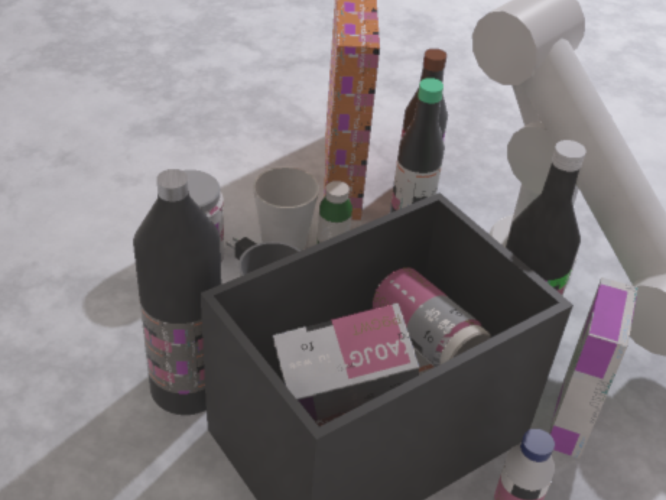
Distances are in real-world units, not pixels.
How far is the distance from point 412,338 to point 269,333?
15.1 cm

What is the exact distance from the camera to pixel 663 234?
3.408ft

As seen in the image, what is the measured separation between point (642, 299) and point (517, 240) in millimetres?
154

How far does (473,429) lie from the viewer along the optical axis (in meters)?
0.944

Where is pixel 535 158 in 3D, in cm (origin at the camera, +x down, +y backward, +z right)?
(-11.0, -111.8, 24.2)

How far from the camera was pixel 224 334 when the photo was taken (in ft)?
2.833

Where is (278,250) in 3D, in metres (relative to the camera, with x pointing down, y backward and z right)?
(0.001, -1.113, -0.067)

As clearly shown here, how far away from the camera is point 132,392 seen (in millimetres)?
1059

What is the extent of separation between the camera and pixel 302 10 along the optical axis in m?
1.754

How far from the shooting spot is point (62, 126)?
4.713 ft

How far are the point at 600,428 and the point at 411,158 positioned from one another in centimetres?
40.4

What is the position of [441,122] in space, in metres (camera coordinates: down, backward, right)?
(-0.174, -1.257, 0.146)

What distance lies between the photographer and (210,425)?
3.326 feet

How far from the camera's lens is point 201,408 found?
1.040 meters

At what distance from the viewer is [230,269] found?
1.221 m

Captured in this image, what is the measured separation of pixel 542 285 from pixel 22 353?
2.019ft
